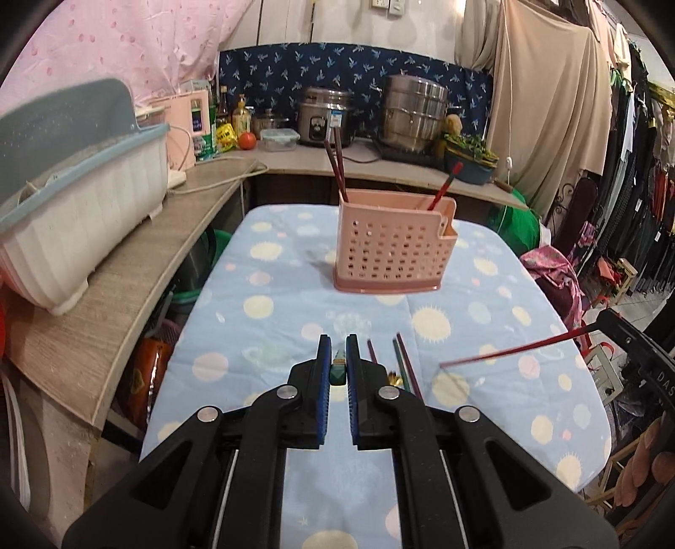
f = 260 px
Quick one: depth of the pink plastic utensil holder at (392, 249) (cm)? 36.4
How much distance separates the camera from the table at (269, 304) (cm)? 37.4
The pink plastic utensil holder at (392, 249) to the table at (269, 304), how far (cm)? 19.6
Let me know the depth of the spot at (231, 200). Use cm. 78.2
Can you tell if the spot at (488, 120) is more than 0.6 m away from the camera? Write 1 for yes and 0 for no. 1
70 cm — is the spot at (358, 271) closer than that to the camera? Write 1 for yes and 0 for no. 1
